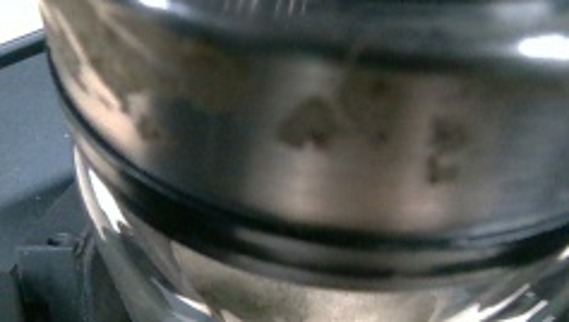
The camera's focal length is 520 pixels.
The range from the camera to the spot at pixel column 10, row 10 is 0.258 meters.
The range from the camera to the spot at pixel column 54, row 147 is 0.185 meters.
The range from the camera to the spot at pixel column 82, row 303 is 0.072 meters.
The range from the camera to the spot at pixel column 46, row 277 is 0.071 meters.
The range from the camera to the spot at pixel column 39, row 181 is 0.176 meters.
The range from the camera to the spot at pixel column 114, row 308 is 0.080 meters.
